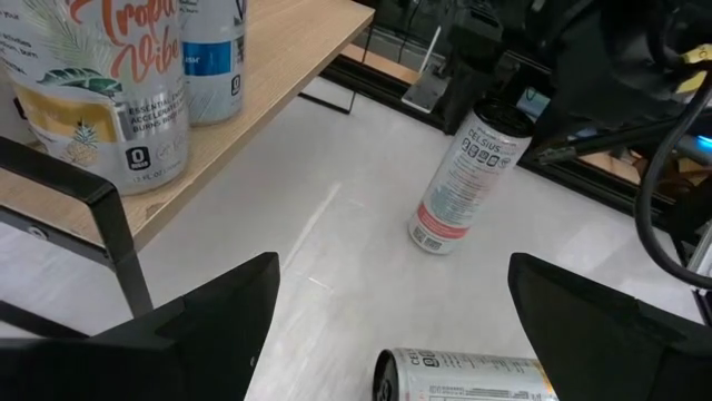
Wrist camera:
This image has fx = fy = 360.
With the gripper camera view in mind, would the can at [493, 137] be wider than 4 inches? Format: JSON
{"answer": false}
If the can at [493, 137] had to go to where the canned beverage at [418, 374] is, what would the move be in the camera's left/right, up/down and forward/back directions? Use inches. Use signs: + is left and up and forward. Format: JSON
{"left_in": 2.5, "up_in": -6.2, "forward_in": -1.7}
